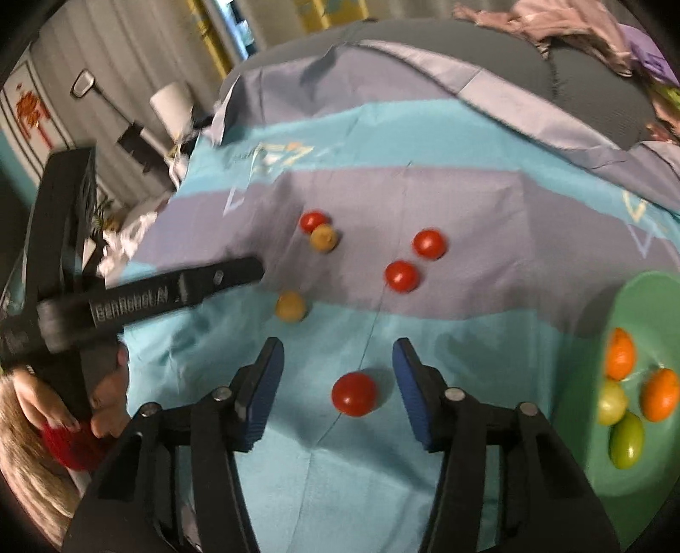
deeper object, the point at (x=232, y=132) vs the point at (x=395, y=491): the point at (x=232, y=132)
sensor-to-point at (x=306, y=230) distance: 27 cm
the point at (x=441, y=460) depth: 12 cm
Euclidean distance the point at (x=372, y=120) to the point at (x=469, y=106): 18 cm
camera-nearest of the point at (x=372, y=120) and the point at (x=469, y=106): the point at (x=469, y=106)
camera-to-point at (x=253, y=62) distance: 44 cm
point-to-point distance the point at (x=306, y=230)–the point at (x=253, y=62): 53 cm
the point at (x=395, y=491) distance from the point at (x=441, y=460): 3 cm
